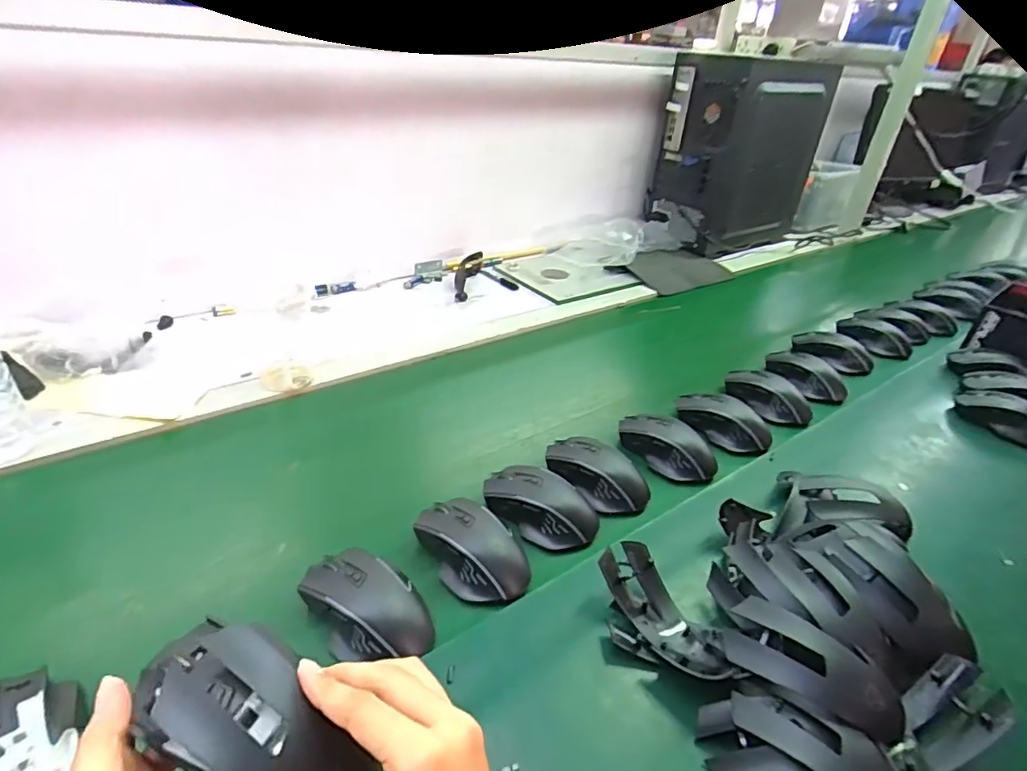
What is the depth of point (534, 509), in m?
0.519
